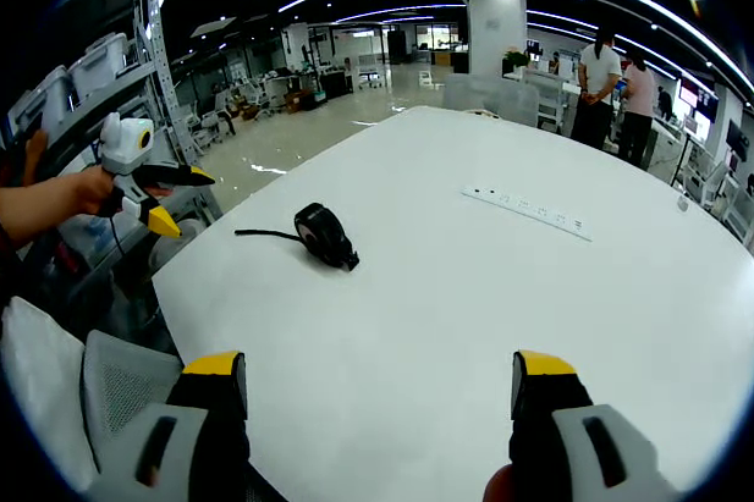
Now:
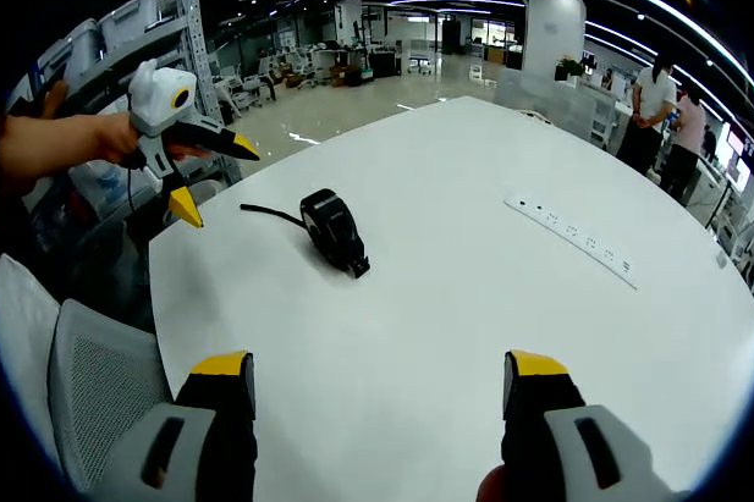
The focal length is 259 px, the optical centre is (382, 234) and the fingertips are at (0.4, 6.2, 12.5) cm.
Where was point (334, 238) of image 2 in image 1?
[328, 241]
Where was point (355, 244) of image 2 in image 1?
[344, 244]
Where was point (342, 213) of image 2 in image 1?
[332, 219]
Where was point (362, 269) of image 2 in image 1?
[353, 263]
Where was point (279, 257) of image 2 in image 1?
[280, 267]
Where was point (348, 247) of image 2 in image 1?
[340, 247]
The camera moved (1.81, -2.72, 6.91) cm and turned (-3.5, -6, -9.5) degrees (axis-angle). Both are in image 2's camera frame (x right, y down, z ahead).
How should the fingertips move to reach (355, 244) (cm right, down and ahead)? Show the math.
Match in image 1: (344, 244)
Lens distortion: small
Corrected for the turn = (344, 244) rotated by (3.5, 6, 9.5) degrees = (371, 224)
Shift in y = 224 - 244 = -20 px
Pixels from centre = 224 - 234 = -10 px
Depth = (focal length × move down - pixels from centre × move ahead) / shift = (259 × (-2.72) - (-10) × 6.91) / (-20) = (-704.48 - (-69.1)) / (-20) = -635.38 / (-20) = 31.8 cm
Right of the camera = (x - centre x) × depth / focal length = (355 - 382) × 31.8 / 259 = -3.3 cm
Down from the camera = (y - centre y) × depth / focal length = (244 - 234) × 31.8 / 259 = 1.2 cm
Offset = (right, down, depth) - fingertips = (-3.3, 1.2, 31.8) - (0.4, 6.2, 12.5) = (-3.7, -5.0, 19.3) cm
Would closing now pinch that exact spot? no
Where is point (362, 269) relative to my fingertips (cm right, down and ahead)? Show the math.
Match in image 1: (353, 263)
Lens distortion: small
Corrected for the turn = (353, 263) rotated by (3.5, 6, 9.5) degrees = (377, 244)
Shift in y = 244 - 269 = -25 px
Pixels from centre = 244 - 234 = 10 px
Depth = (focal length × move down - pixels from centre × move ahead) / shift = (259 × (-2.72) - 10 × 6.91) / (-25) = (-704.48 - 69.1) / (-25) = -773.58 / (-25) = 30.9 cm
Right of the camera = (x - centre x) × depth / focal length = (362 - 382) × 30.9 / 259 = -2.4 cm
Down from the camera = (y - centre y) × depth / focal length = (269 - 234) × 30.9 / 259 = 4.2 cm
Offset = (right, down, depth) - fingertips = (-2.4, 4.2, 30.9) - (0.4, 6.2, 12.5) = (-2.8, -2.0, 18.4) cm
Would closing now pinch that exact spot? no
